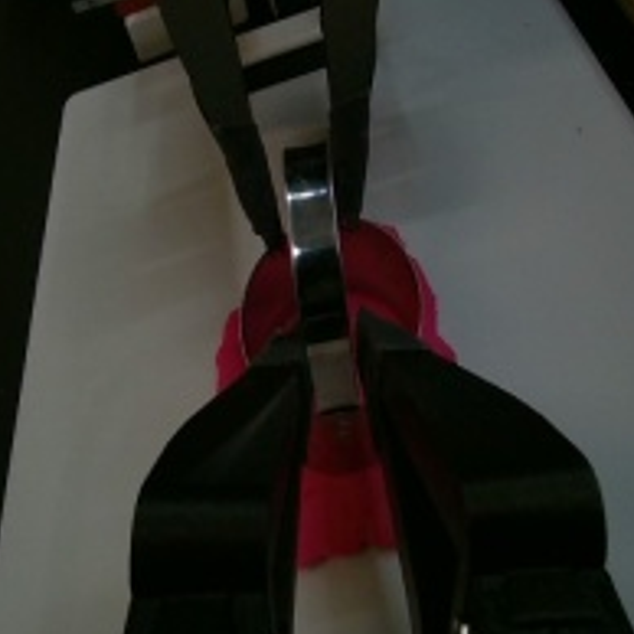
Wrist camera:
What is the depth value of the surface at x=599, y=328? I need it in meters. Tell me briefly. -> The surface at x=599, y=328 lies at roughly 0.168 meters from the camera.
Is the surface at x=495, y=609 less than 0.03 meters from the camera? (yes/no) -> No.
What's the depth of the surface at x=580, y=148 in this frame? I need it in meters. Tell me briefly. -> The surface at x=580, y=148 lies at roughly 0.204 meters from the camera.
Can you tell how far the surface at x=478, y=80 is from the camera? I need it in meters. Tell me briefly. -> The camera is separated from the surface at x=478, y=80 by 0.235 meters.
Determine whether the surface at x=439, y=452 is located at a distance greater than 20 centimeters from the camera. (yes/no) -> No.
